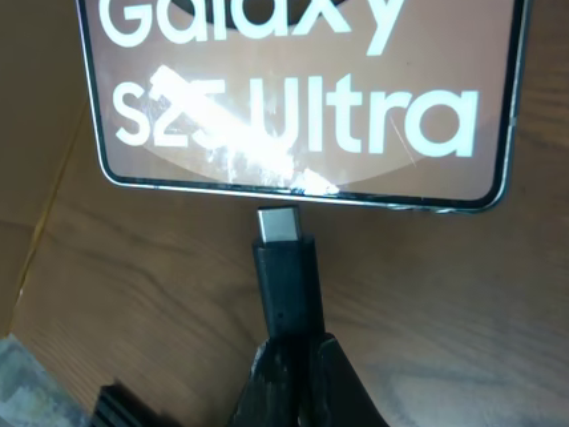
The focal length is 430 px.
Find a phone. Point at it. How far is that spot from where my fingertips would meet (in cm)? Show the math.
Where the fingertips would meet: at (286, 373), depth ≈ 9.5 cm
Phone: at (319, 89), depth ≈ 7.1 cm
Ahead = object depth − fingertip depth = 7.1 − 9.5 = -2.4 cm
Right of the fingertips ≈ 0.6 cm
Down from the fingertips ≈ -5.5 cm
Straight-line distance = √(ahead² + right² + down²) = √((-2.4)² + 0.6² + (-5.5)²) = 6.0 cm
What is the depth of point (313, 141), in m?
0.07
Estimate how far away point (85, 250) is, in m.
0.70
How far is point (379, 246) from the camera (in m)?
0.40
